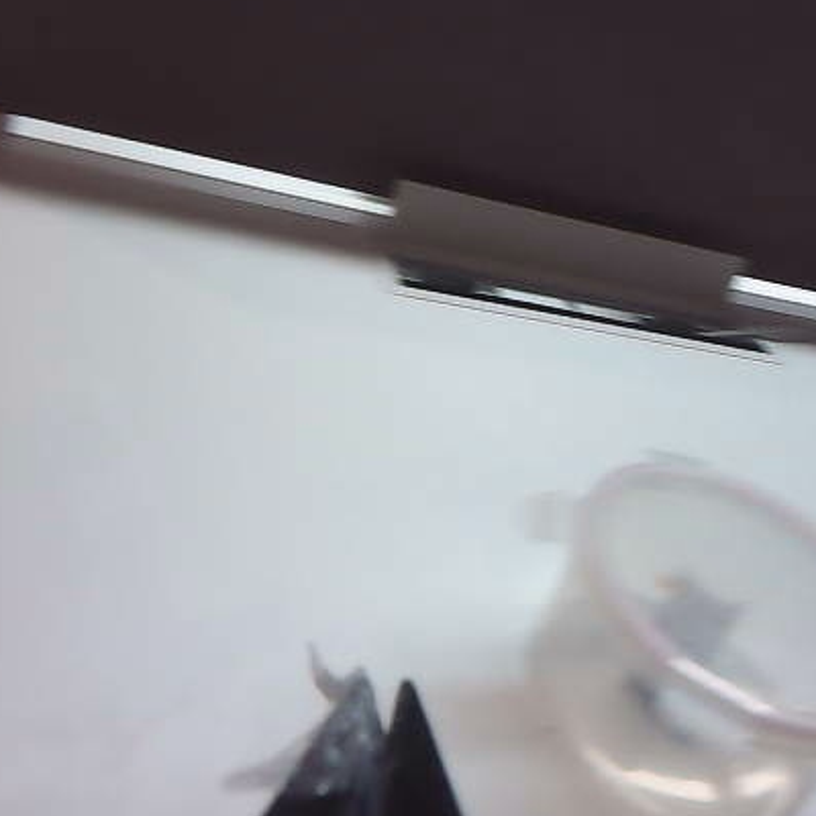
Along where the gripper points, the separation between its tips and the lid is 24.5 cm.
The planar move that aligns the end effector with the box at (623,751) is 7.2 cm to the right and 27.7 cm down.
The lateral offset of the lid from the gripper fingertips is 12.3 cm to the right.
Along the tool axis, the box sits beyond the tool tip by 20.9 cm.
